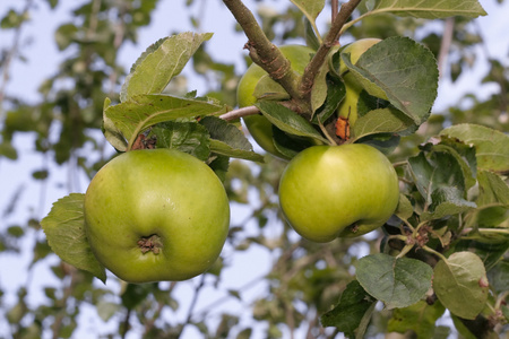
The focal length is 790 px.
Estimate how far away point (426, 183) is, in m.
0.519
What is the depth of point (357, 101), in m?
0.501
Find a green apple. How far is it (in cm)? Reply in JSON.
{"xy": [156, 216], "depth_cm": 43.1}
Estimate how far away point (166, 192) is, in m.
0.435
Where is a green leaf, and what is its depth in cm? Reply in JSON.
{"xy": [154, 113], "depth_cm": 43.8}
